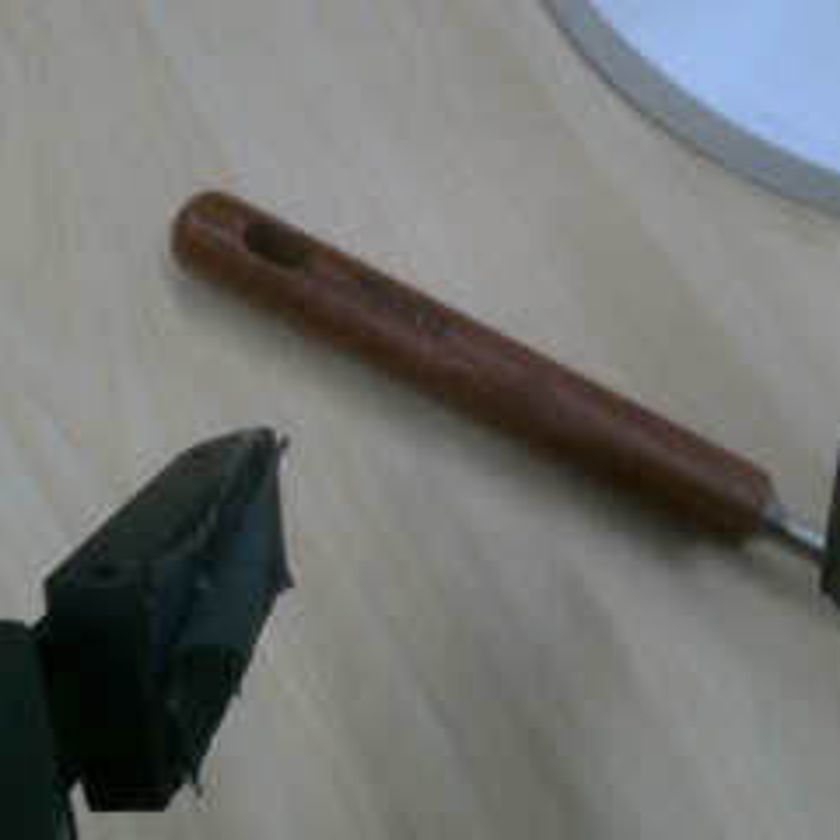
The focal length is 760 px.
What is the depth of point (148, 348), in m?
0.152
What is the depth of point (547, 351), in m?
0.165
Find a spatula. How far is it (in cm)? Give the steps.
Location: (474, 362)
Edge pixels: (482, 417), (518, 345)
Span in the image = √((518 - 482)² + (417 - 345)²) = 80 px
Real span ≈ 1.5 cm
Depth = focal length × real span / span in the image = 760 × 1.5 / 80 = 14.2 cm
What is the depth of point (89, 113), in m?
0.170
